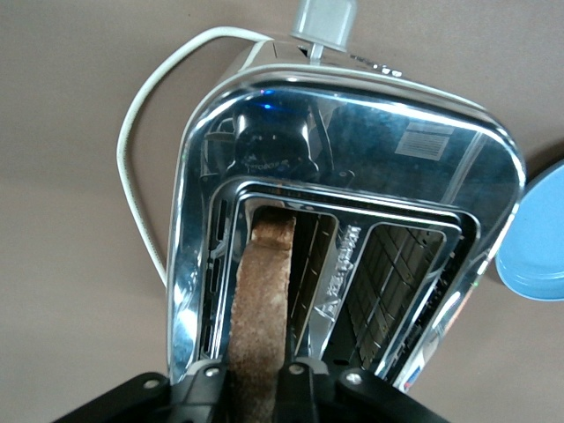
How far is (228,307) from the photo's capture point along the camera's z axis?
166 mm

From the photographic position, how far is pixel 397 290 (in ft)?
0.595

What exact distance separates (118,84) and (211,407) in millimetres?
273

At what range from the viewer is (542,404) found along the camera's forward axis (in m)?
0.567

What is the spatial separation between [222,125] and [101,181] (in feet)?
0.816

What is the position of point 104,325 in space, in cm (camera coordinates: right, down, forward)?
(-22.2, 13.5, 41.6)

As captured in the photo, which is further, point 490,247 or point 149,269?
point 149,269

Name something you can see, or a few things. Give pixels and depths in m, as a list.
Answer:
- toast slice (262, 300): 0.123 m
- toaster (352, 115): 0.122 m

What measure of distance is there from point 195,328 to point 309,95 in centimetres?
12.3

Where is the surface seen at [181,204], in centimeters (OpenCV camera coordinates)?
(-4.2, -0.5, 13.9)

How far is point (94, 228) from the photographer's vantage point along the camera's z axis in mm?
347

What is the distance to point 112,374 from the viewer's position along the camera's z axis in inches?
18.25

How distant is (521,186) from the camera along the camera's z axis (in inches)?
5.58

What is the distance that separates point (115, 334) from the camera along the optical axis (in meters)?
0.425

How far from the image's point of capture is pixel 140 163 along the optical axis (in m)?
0.316

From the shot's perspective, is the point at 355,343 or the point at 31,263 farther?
the point at 31,263

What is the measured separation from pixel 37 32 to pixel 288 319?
0.283 meters

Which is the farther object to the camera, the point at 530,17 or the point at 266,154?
the point at 530,17
